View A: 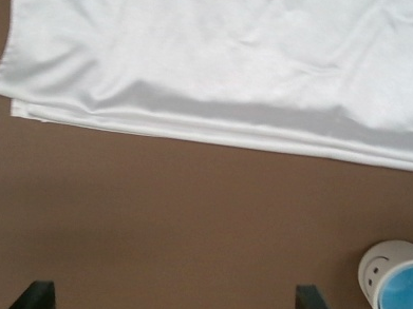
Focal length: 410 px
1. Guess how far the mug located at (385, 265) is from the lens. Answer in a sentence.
Its depth is about 43.8cm.
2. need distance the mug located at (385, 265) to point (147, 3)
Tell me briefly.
Around 41.2cm, point to point.
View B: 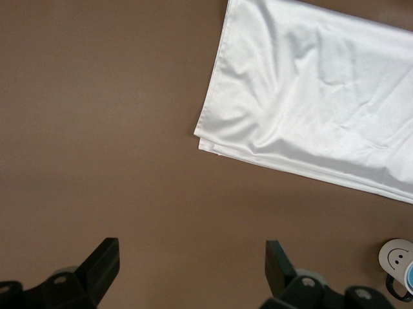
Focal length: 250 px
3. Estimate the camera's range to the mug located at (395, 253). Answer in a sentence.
I'd estimate 54.3cm.
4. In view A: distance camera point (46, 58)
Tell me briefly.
Depth: 52.6cm.
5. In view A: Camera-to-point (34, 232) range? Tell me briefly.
55.7cm or so.
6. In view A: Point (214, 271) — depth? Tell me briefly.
52.9cm or so.
